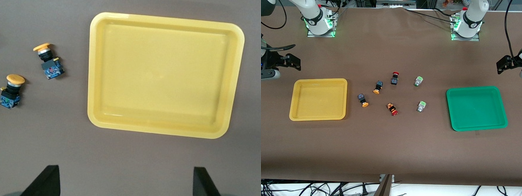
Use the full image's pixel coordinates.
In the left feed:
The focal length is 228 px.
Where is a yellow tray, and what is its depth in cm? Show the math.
Location: (165, 73)
Opposite edges: (88, 67), (236, 82)
Size in pixels = √((236 − 88)² + (82 − 67)²) = 149 px
Real size ≈ 33.3 cm
Distance = focal length × real size / size in pixels = 228 × 33.3 / 149 = 51.0 cm
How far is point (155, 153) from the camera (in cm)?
58.3
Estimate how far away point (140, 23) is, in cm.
49.5
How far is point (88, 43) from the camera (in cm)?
52.9
